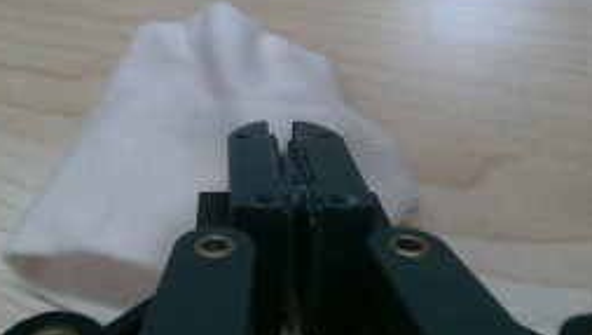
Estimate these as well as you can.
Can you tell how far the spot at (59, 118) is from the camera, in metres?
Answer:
Around 0.156 metres.
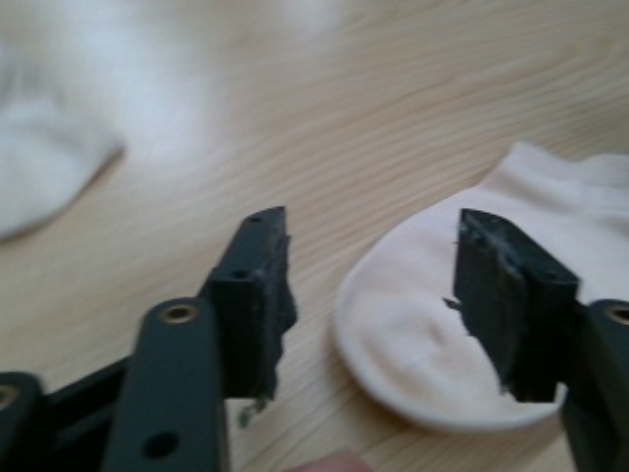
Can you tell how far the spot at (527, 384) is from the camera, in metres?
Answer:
Around 0.079 metres.
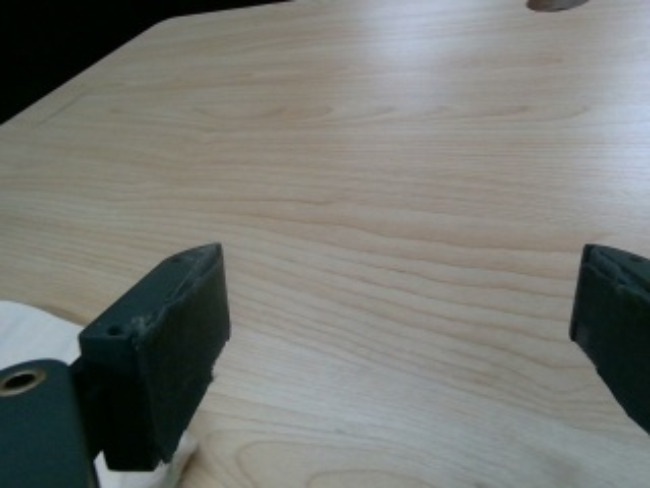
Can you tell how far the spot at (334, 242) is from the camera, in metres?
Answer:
Around 0.220 metres.
